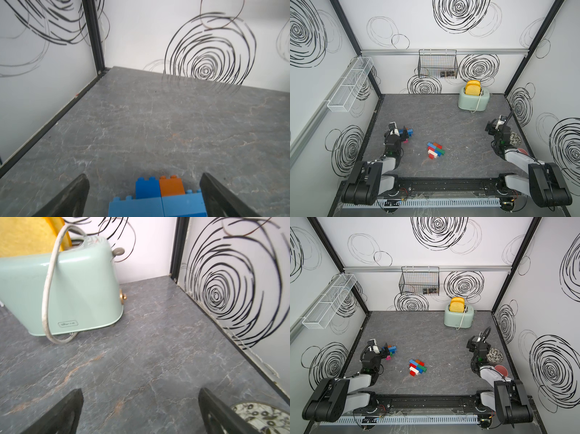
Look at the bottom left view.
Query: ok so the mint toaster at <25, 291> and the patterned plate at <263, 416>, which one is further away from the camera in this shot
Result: mint toaster
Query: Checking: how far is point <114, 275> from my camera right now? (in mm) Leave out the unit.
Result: 244
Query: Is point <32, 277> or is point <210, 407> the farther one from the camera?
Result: point <32, 277>
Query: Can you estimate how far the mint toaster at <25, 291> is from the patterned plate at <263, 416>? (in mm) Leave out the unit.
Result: 381
